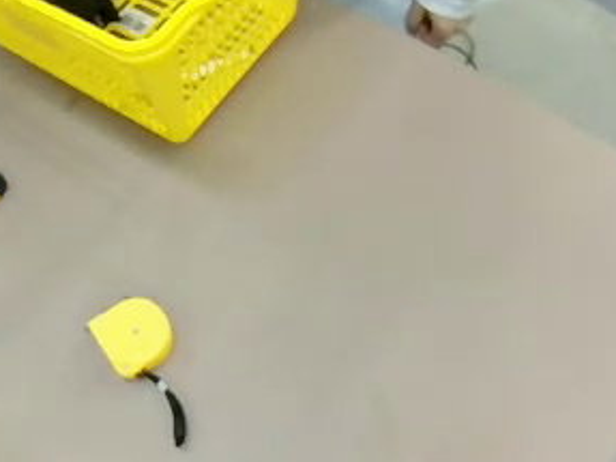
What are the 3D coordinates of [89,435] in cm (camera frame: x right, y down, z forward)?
(-17.3, 16.4, 59.3)

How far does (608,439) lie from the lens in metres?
0.583

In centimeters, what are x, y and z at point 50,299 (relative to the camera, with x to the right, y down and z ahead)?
(-22.1, 5.9, 64.4)

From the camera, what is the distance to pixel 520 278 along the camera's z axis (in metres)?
0.645

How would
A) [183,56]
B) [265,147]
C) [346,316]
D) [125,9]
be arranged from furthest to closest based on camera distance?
[125,9] > [265,147] > [346,316] > [183,56]

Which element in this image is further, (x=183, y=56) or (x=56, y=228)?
(x=56, y=228)

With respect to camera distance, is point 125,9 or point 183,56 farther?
point 125,9

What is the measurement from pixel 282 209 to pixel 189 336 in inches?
5.39

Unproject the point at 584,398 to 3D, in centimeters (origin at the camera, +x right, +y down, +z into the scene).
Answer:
(22.9, 13.1, 60.0)

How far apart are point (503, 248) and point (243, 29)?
290 millimetres

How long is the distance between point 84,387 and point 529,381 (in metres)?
0.362

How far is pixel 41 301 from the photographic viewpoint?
2.116ft

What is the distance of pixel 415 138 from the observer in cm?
70.3

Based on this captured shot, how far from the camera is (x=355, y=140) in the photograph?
70.3 centimetres

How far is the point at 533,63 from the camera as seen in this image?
1.934m

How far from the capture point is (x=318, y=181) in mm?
687

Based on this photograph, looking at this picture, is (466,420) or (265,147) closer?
(466,420)

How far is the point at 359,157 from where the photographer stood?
69.6 cm

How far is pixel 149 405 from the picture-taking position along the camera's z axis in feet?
1.979

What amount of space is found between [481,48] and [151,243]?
1.495 m

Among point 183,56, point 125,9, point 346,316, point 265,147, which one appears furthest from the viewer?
point 125,9

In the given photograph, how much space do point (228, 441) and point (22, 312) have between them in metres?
0.214

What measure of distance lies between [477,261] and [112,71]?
34.1 centimetres
